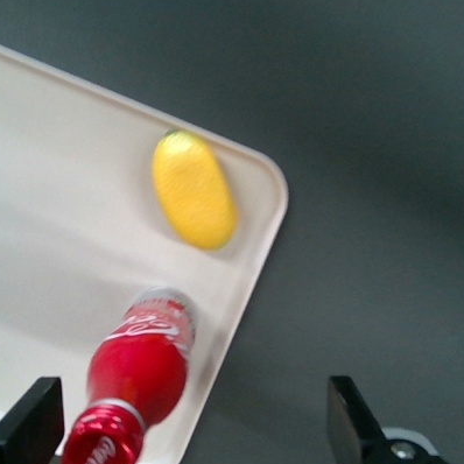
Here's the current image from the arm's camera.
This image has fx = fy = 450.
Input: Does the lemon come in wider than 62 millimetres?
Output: nope
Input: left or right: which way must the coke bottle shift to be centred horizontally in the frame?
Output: right
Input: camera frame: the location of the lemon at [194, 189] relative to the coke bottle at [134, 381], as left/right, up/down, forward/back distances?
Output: right by 23 millimetres, up by 97 millimetres and forward by 84 millimetres
